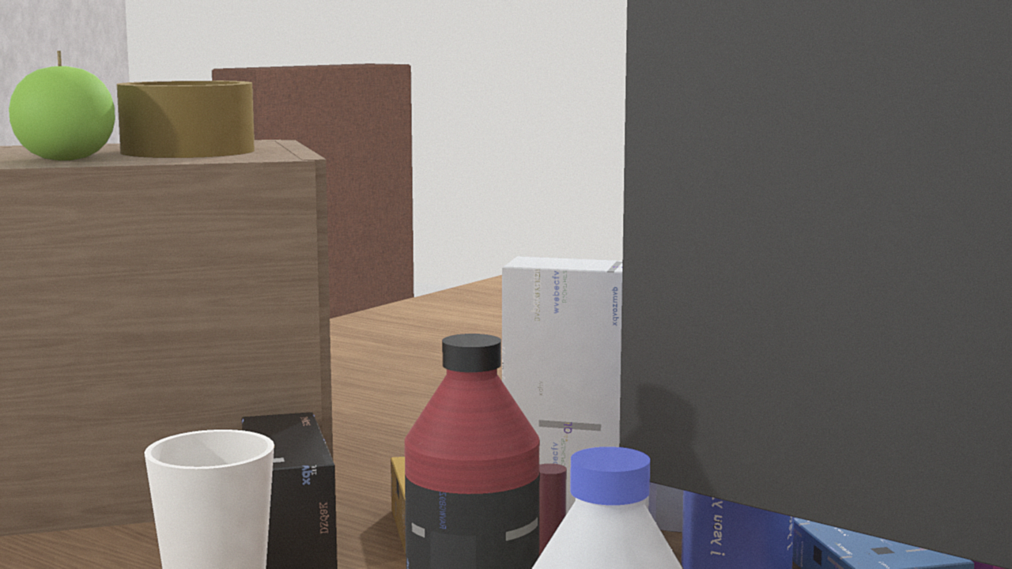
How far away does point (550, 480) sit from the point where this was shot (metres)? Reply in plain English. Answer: Close to 0.766 meters.
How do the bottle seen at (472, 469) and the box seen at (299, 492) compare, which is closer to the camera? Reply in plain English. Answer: The bottle is the nearer one.
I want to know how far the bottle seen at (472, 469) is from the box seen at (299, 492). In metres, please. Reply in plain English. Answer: They're about 0.185 meters apart.
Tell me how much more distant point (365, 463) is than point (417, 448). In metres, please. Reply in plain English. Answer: Depth difference is 0.354 meters.
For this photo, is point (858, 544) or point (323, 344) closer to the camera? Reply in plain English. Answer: Point (858, 544) is in front.
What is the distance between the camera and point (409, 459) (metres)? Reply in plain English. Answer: Depth: 0.676 meters.
